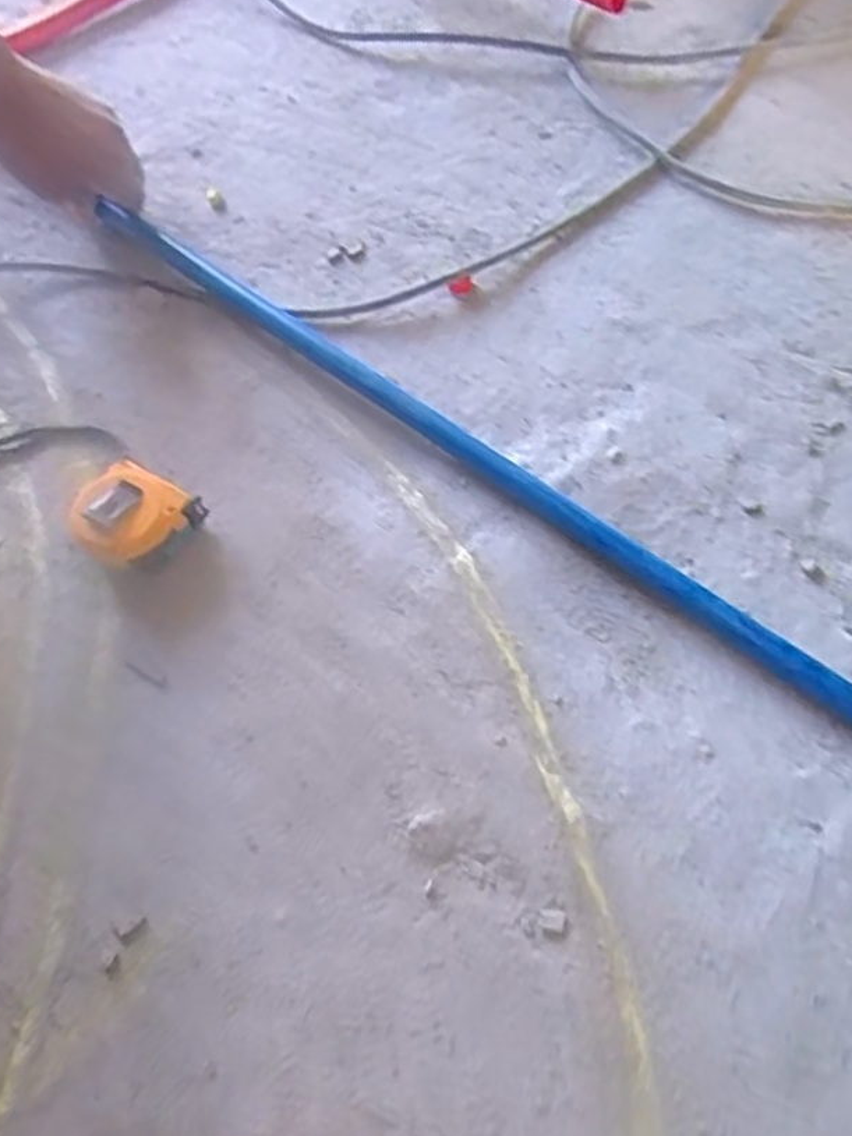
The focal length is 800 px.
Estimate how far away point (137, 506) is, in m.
0.492
